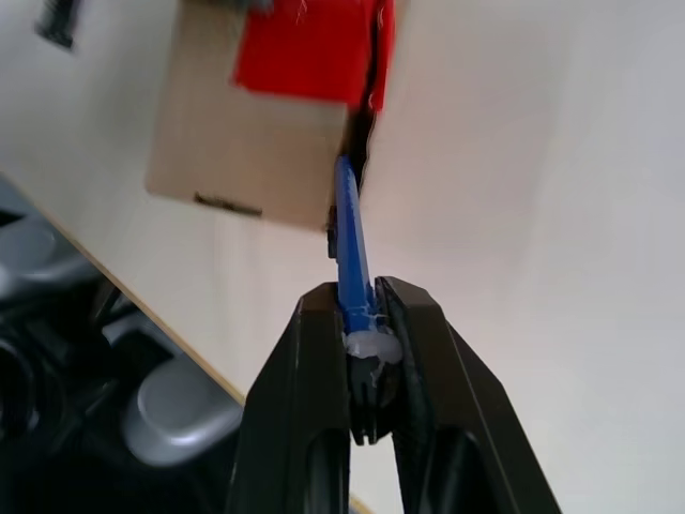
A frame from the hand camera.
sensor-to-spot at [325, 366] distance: 0.064 metres
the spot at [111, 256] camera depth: 0.279 metres
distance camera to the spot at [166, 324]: 0.263 metres
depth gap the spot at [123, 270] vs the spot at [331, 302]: 0.194 metres
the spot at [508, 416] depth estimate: 0.062 metres
